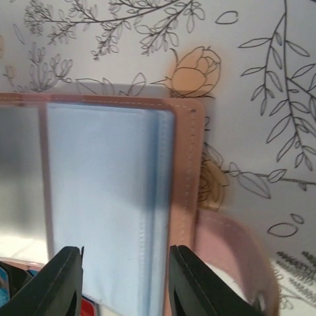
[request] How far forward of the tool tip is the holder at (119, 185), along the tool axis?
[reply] 31mm.
